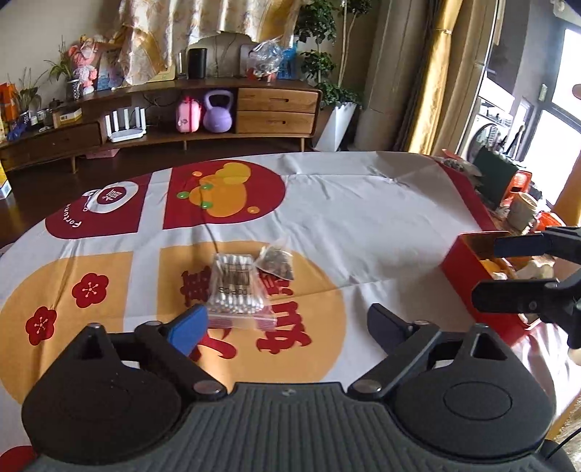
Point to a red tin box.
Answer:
(468, 276)

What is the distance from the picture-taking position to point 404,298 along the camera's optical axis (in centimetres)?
31.5

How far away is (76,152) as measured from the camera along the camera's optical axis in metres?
1.196

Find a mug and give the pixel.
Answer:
(521, 211)

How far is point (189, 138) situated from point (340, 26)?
1.188m

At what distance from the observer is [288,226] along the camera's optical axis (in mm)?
399

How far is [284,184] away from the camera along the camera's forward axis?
0.486 metres

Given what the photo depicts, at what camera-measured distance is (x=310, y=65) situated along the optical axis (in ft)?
4.900

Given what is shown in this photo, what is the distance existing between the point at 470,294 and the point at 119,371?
393 mm

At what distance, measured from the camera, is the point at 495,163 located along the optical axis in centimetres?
53.1

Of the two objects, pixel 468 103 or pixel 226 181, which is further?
pixel 468 103

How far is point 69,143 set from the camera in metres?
1.144

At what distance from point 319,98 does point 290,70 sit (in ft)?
1.147

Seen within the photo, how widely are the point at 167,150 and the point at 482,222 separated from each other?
1.677 m

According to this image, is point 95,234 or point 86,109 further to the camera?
point 86,109

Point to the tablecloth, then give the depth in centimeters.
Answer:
(363,225), 42.4 centimeters

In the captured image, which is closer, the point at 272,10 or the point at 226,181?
the point at 226,181

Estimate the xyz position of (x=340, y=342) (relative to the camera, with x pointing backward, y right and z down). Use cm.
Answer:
(-26.2, 5.4, 10.4)

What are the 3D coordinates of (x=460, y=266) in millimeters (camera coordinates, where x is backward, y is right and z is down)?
(-330, 246, 36)

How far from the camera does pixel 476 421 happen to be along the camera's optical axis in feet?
0.119
